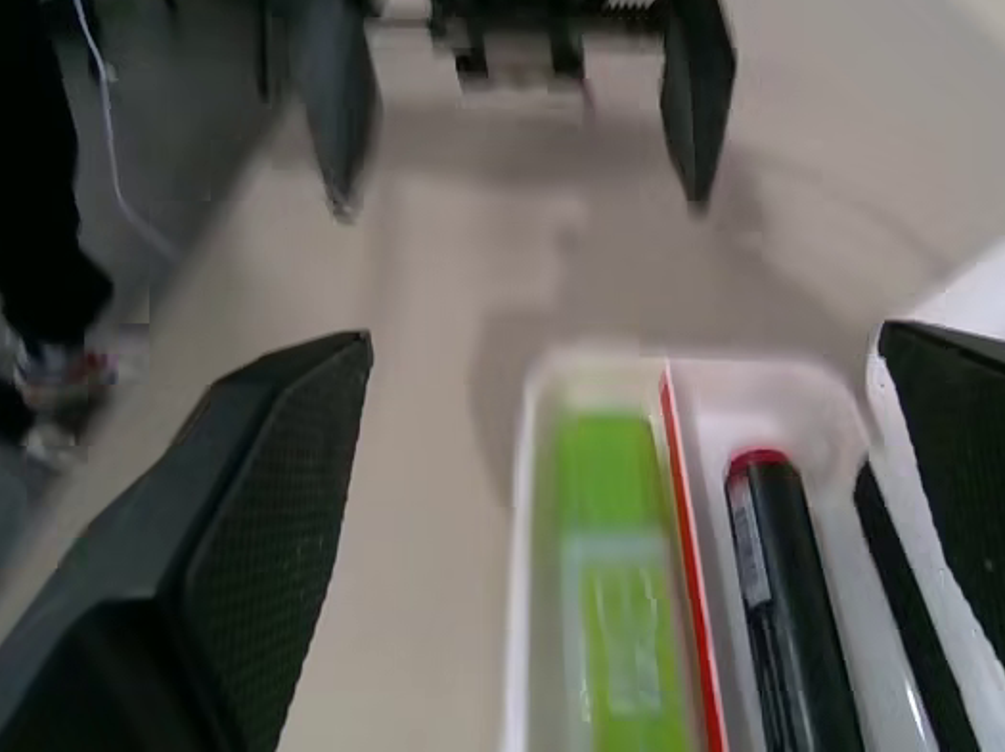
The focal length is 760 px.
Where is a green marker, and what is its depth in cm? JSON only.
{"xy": [626, 674], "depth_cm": 15.4}
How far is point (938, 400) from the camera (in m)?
0.09
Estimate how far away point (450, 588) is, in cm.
18.4
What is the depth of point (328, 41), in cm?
18.7
